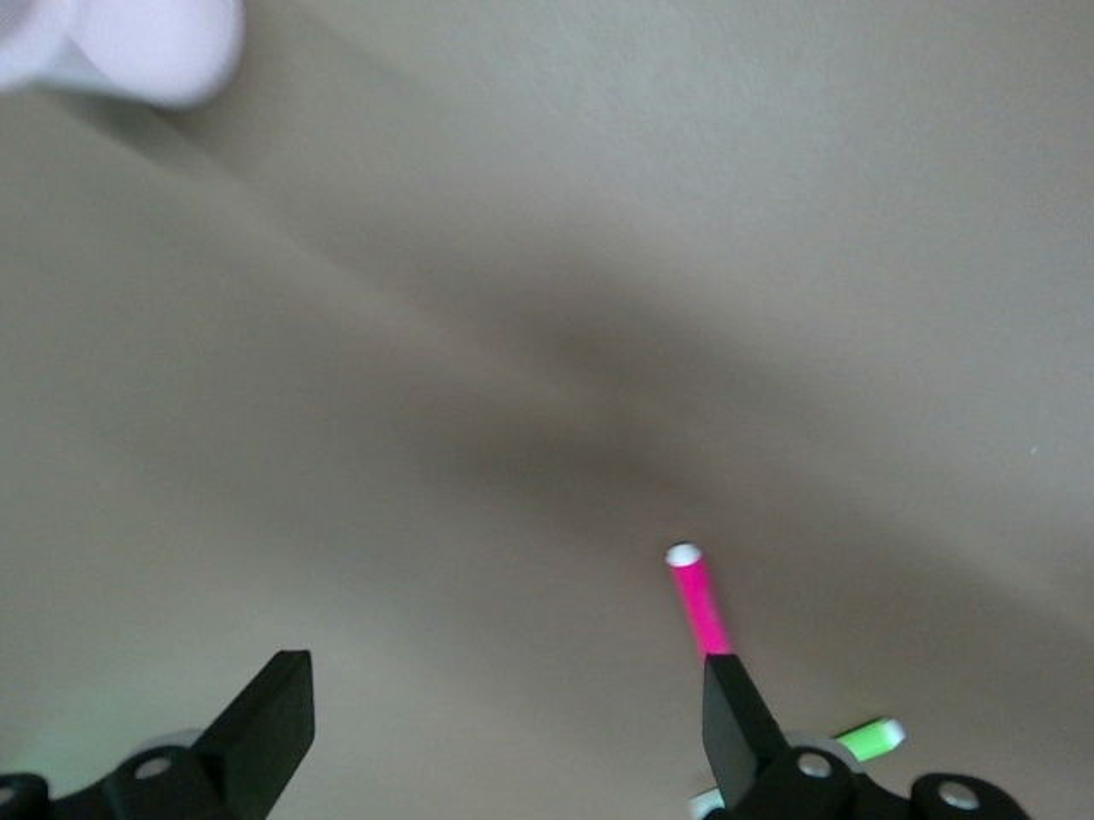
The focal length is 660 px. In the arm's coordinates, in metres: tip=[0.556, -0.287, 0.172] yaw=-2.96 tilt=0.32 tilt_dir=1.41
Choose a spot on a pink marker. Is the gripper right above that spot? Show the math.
Pink marker: pixel (686, 556)
Where the gripper would land: (569, 405)
Gap right in the picture ≈ 0.061 m
Gap up in the picture ≈ -0.081 m
Picture right, in the arm's axes = (cos(yaw), sin(yaw)) = (cos(-2.96), sin(-2.96)) = (-0.984, -0.181)
Picture up, in the arm's axes = (-sin(yaw), cos(yaw)) = (0.181, -0.984)
Move = gap right × picture right + gap up × picture up = 0.061 × (-0.984, -0.181) + (-0.081) × (0.181, -0.984) = (-0.075, 0.069) m
Target = tip + move = (0.556, -0.287) + (-0.075, 0.069) = (0.481, -0.218) m
Length of the move = √((-0.075)² + 0.069²) = 0.102 m
Lined up (within 0.02 m)? 0.102 ≥ 0.02, so no
